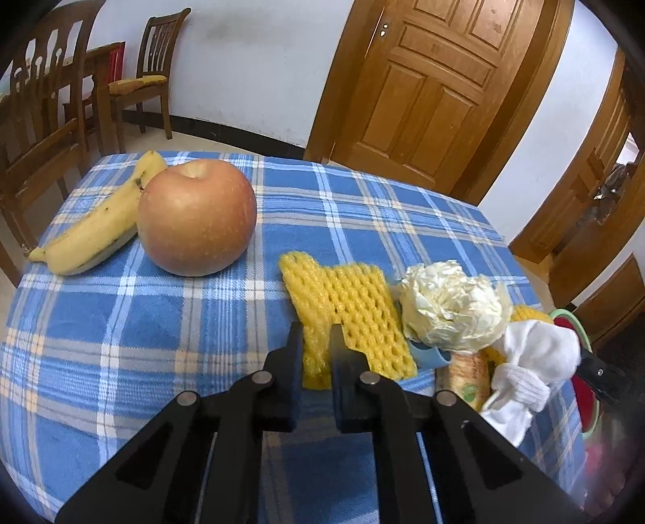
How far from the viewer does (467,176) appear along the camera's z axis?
115.7cm

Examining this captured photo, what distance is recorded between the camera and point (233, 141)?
4.307ft

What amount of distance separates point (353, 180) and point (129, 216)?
22.2 centimetres

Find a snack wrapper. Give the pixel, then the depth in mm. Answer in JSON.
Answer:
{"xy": [468, 379], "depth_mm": 119}

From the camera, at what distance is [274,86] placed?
101.9 cm

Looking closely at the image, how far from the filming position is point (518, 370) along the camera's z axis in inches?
3.60

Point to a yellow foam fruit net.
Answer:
(355, 306)

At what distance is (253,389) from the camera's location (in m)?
0.07

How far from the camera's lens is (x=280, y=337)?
0.429ft

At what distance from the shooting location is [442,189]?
1343 mm

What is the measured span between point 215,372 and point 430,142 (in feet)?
4.88

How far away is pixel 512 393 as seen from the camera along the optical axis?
0.09 meters

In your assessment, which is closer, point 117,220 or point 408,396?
point 408,396

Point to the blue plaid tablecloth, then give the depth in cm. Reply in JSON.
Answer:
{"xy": [141, 323], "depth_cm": 10.9}

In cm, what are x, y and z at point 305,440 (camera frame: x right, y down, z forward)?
(-0.7, 8.2, 9.6)

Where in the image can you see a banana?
(97, 226)

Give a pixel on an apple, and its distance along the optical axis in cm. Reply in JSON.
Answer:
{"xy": [198, 218], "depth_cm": 10.3}

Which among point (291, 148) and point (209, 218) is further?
point (291, 148)

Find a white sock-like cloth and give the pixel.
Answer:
(536,355)

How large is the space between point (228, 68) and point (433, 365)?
153.4 centimetres

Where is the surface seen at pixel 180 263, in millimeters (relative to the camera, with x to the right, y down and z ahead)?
(-71, -2, 112)

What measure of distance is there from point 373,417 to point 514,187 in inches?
56.19

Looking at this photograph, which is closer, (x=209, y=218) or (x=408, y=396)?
(x=408, y=396)
